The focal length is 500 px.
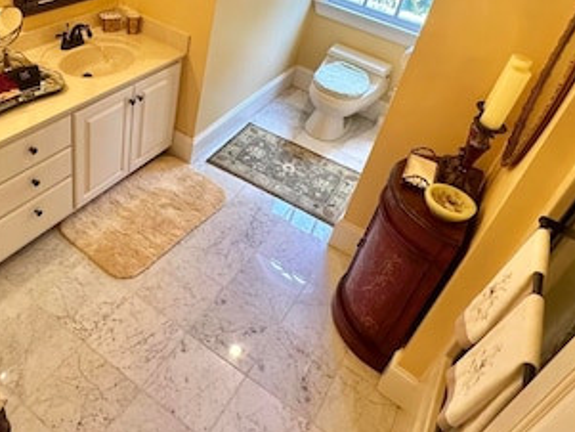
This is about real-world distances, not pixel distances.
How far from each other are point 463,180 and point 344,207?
1.10 meters

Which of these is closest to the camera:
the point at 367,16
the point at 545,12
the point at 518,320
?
the point at 518,320

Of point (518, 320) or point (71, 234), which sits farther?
point (71, 234)

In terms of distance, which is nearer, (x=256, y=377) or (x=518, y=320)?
(x=518, y=320)

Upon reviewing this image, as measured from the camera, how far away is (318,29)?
3779 millimetres

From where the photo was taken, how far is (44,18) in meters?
2.29

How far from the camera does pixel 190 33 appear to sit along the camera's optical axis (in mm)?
2593

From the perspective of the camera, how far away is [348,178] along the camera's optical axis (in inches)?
132

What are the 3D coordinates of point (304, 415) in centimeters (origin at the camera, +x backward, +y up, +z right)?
(-216, -75, 4)

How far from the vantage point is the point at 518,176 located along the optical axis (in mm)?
1656

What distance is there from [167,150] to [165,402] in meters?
1.57

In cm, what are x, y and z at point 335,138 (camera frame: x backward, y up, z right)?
(-362, 58, 32)

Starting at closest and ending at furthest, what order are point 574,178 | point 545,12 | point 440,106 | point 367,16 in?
point 574,178, point 545,12, point 440,106, point 367,16

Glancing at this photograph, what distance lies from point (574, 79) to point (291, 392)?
1538 millimetres

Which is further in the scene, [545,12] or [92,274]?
[92,274]

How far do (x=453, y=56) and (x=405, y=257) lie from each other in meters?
0.82

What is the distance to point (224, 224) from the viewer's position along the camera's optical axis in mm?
2803

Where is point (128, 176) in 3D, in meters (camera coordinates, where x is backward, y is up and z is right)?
(-2.88, 0.24, -0.95)

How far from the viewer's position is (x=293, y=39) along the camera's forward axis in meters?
3.70

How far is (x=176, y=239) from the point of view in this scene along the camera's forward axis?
104 inches

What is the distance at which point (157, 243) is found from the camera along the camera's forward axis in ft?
8.48

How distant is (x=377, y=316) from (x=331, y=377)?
1.07 feet

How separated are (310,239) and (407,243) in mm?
969
